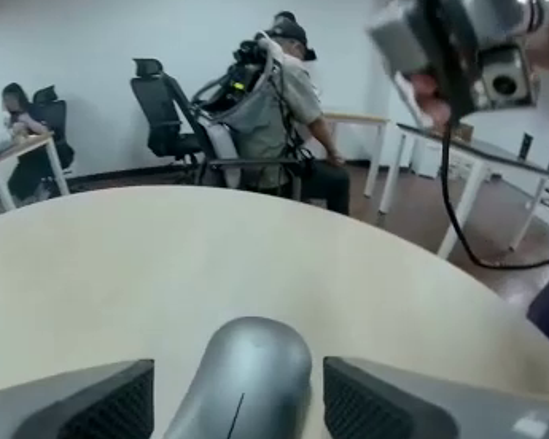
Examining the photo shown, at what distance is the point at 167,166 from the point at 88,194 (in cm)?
273.7

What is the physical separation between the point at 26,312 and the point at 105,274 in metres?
0.086

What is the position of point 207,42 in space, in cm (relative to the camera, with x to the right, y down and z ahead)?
(-65.1, -191.5, 222.3)

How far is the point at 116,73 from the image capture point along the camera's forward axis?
2108 mm

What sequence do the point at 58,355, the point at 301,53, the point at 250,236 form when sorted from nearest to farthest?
the point at 58,355 → the point at 250,236 → the point at 301,53

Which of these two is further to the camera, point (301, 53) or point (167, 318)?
point (301, 53)

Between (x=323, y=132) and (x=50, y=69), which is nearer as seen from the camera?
(x=323, y=132)

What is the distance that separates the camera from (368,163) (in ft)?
11.158

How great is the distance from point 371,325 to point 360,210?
221.2 cm

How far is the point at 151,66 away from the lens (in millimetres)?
1880

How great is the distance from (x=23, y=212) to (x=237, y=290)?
41.2 cm

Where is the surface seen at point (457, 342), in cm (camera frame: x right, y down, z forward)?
(15.6, 9.7, 16.2)

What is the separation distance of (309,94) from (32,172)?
2.613m

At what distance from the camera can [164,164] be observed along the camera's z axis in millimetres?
2782

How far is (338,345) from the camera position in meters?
0.160

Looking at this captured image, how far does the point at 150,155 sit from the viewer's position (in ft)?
8.783

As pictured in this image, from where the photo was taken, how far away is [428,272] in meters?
0.239

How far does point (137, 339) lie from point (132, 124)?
3.012 metres

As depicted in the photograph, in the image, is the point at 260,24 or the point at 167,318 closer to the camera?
the point at 167,318

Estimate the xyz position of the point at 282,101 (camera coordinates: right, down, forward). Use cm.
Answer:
(4.0, -48.5, 94.7)

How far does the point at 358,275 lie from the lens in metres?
0.228

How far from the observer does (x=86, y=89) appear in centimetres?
207.0

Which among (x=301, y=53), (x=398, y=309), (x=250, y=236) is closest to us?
(x=398, y=309)
